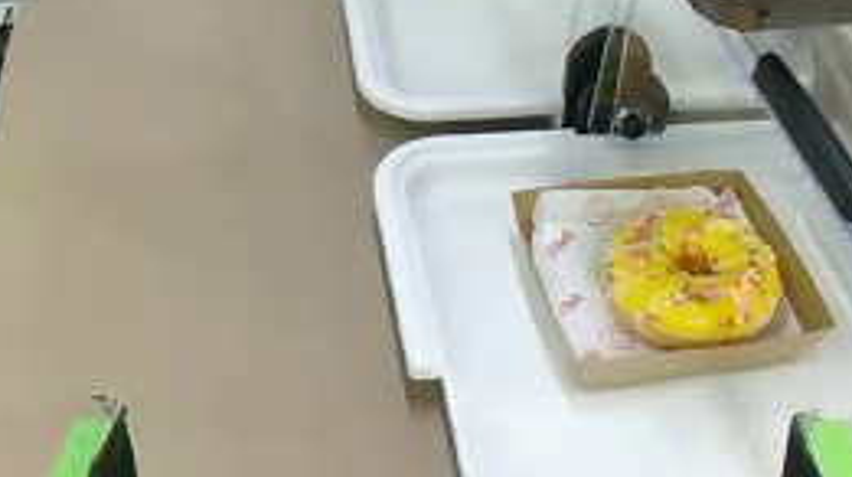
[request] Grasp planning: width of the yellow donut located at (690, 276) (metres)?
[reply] 0.089 metres
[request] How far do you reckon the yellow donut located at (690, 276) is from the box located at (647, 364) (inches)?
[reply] 2.3 inches
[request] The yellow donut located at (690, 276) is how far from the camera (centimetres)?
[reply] 60.5 centimetres
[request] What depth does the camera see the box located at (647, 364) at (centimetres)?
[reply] 57.5 centimetres
